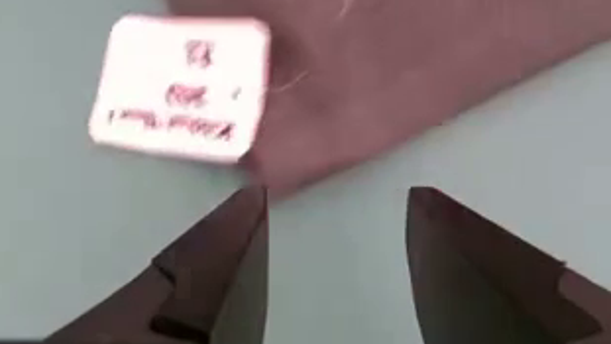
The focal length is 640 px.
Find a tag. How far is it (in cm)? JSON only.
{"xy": [181, 87], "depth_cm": 17.9}
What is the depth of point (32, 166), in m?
0.19
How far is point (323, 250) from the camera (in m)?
0.17
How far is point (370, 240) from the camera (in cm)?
17.1
